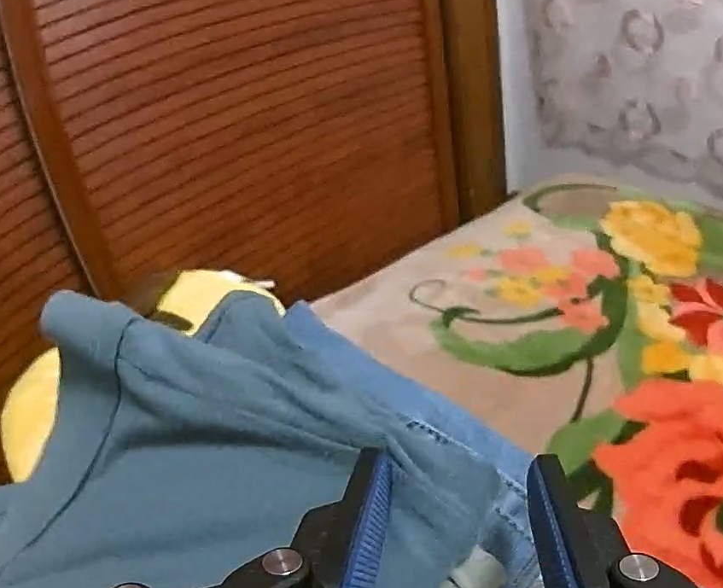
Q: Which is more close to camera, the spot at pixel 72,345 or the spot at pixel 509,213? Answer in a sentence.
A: That would be the spot at pixel 72,345.
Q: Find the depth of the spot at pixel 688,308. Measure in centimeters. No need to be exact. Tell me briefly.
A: About 73 centimetres from the camera.
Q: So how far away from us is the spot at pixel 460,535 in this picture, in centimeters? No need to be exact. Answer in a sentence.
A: I'd say 11 centimetres.
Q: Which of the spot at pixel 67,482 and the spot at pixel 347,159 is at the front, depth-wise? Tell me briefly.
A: Closer: the spot at pixel 67,482
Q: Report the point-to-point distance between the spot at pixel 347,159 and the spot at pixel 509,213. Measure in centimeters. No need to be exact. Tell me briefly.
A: About 36 centimetres apart.
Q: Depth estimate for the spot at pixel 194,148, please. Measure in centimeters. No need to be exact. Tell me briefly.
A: 69 centimetres, roughly.
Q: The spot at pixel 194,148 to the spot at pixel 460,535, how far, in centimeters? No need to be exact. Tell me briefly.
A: ~68 centimetres
